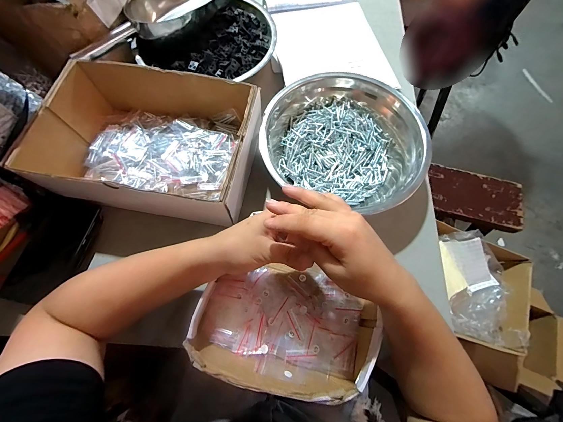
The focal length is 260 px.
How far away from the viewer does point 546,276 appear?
115.4cm

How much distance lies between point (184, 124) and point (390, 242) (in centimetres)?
38.5

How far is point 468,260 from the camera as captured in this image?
2.131ft

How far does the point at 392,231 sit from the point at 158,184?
1.250 ft

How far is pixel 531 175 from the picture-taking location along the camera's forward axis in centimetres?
131.7

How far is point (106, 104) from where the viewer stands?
1.471 feet

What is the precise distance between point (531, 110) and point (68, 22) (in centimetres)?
208.5

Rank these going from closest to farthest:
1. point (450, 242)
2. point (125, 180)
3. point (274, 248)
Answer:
point (274, 248), point (125, 180), point (450, 242)

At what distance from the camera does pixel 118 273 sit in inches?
11.22

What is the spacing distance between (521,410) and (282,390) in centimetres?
73.6

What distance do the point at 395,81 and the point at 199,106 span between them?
0.38m

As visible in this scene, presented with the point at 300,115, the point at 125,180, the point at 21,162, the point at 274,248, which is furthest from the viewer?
the point at 300,115

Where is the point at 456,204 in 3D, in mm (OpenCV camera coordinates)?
(500, -19, 733)

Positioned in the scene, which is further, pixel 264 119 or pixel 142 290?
pixel 264 119

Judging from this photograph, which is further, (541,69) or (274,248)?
(541,69)

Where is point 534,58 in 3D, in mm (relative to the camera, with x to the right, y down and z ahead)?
(1475, -888, 1499)

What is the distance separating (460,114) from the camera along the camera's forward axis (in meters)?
1.49

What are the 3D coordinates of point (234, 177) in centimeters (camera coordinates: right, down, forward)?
(-6.0, -4.3, 32.4)

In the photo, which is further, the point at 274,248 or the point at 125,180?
the point at 125,180

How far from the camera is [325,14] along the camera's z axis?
0.56 metres

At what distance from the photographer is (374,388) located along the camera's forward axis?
0.53 metres

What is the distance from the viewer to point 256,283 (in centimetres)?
36.0

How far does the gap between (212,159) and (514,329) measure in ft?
2.63
